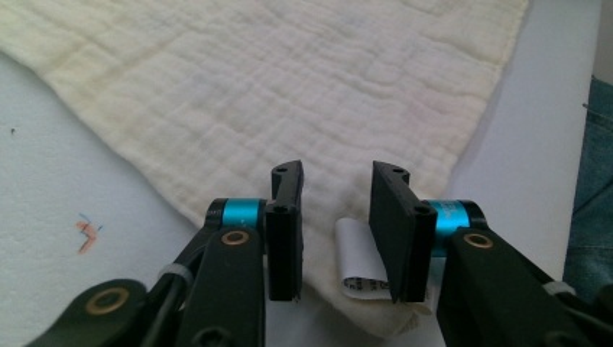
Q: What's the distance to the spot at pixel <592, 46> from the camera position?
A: approx. 18.6 centimetres
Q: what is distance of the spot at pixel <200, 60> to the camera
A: approx. 14.2 centimetres
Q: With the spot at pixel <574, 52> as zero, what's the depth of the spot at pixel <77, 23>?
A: approx. -3.7 centimetres
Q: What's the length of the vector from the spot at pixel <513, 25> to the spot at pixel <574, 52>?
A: approx. 3.7 centimetres
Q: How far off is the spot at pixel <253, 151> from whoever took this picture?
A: approx. 12.3 centimetres
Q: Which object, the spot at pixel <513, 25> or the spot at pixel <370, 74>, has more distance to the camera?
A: the spot at pixel <513, 25>
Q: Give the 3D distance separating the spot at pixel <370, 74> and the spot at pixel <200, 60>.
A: approx. 8.0 centimetres
